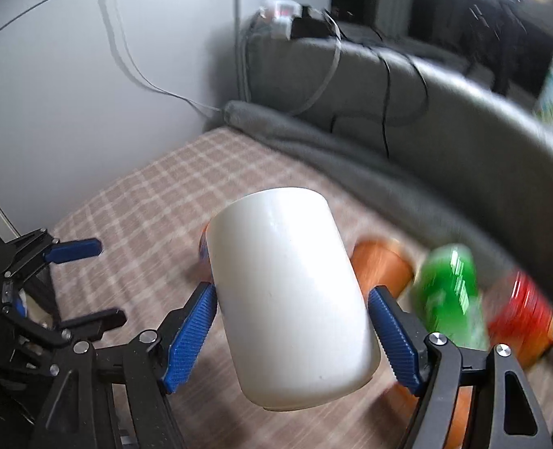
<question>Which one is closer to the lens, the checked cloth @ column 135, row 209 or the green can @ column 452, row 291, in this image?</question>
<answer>The green can</answer>
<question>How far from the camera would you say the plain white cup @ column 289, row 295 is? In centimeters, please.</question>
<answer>8.9 centimeters</answer>
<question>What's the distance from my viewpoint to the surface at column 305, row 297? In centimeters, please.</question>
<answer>8.9 centimeters</answer>
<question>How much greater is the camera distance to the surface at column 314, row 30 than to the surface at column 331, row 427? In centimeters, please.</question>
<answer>16.2 centimeters</answer>
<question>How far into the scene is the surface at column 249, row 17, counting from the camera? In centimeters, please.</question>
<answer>41.1 centimeters</answer>
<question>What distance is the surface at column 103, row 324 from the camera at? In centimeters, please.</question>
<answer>12.6 centimeters</answer>
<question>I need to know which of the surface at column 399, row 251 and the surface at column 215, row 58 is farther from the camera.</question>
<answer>The surface at column 215, row 58</answer>
